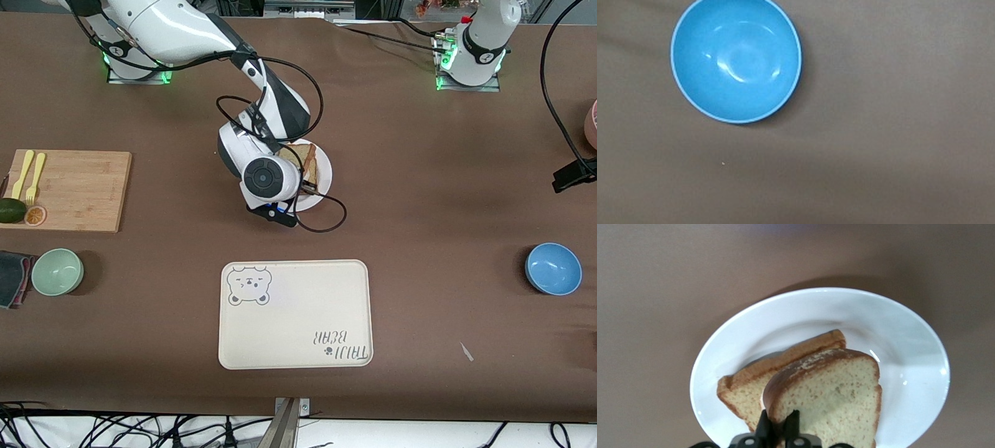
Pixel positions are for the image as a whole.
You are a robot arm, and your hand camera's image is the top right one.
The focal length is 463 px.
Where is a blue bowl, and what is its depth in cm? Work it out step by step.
Position in the image: (735, 56)
Edge pixels: (675, 25), (796, 86)
Span in the image = sqrt((796 - 675)^2 + (86 - 25)^2) = 136 px
True span: about 13.5 cm
Depth = focal length * true span / span in the image = 463 * 13.5 / 136 = 46.0 cm
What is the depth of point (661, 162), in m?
0.539
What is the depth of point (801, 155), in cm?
53.4
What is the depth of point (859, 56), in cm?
51.4
